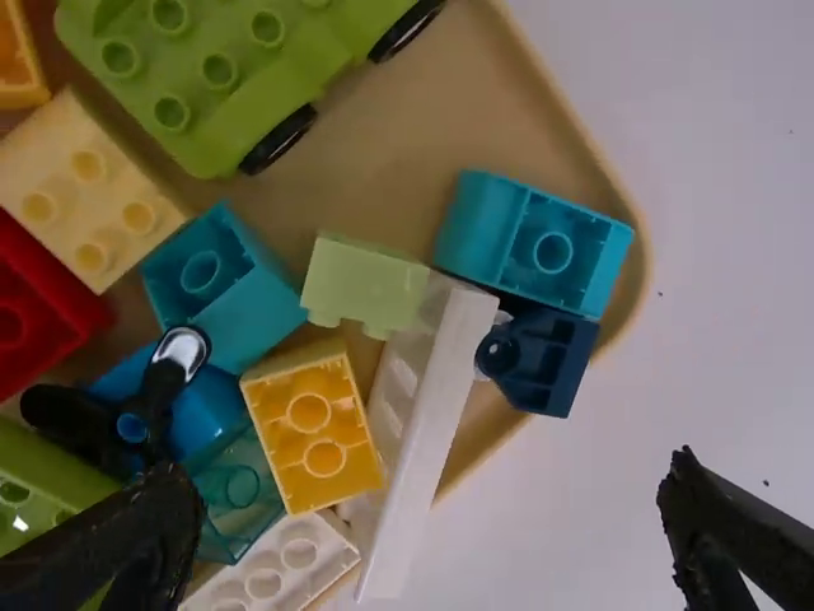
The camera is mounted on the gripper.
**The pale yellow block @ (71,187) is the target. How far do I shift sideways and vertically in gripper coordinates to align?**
Move the gripper 90 mm to the left and 45 mm up.

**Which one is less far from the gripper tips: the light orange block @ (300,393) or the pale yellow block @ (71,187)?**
The answer is the light orange block.

